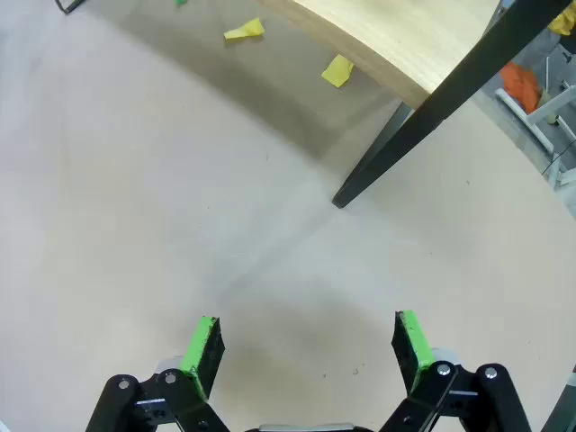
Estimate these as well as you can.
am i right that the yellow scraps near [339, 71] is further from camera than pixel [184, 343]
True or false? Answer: True
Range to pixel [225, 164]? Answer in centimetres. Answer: 26.3 cm
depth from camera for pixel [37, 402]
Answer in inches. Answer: 8.2 in
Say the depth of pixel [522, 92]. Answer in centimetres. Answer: 132.5 cm
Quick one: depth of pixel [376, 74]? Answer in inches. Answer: 4.8 in
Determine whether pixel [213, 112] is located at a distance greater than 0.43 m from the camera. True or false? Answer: False
